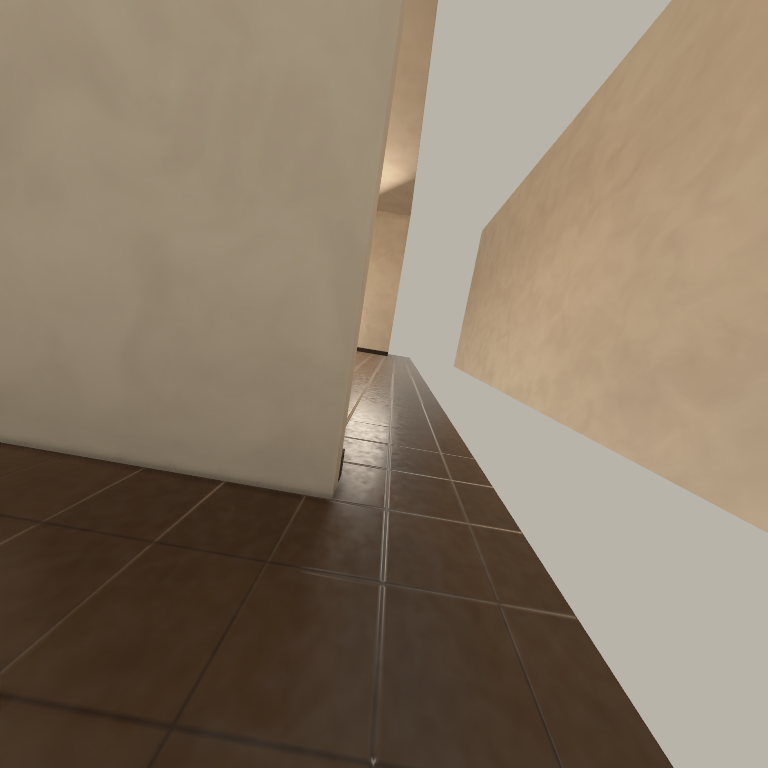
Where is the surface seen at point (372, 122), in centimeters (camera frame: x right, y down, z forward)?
(-3.3, -74.8, 77.9)

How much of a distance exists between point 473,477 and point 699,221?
2.312 metres

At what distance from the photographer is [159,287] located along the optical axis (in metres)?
0.885

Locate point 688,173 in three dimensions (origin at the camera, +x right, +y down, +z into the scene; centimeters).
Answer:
(217.0, -150.0, 194.1)

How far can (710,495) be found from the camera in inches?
59.46

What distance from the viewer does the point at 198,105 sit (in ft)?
2.590

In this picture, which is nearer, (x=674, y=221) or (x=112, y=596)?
(x=112, y=596)

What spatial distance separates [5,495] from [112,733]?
80.7 cm

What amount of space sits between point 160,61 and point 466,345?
22.684 feet

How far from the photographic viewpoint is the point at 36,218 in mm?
863

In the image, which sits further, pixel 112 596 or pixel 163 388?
pixel 163 388

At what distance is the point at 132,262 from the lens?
87.5 centimetres

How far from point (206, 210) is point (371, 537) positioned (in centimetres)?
112.9

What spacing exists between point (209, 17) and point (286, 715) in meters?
1.606

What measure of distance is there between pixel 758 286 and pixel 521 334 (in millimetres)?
2657

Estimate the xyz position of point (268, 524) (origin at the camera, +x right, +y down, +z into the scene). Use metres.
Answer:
(-0.350, 0.426, 0.826)

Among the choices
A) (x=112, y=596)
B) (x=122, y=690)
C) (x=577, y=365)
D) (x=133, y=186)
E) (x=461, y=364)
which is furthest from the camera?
(x=461, y=364)

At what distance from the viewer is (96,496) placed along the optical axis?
2.705ft

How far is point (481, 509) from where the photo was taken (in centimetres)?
108.5

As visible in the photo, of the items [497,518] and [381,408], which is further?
[381,408]

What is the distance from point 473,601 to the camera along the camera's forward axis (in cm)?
68.5

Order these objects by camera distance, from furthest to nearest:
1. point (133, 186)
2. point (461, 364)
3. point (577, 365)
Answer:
point (461, 364) > point (577, 365) > point (133, 186)

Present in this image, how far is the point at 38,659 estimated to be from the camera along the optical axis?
1.485 feet
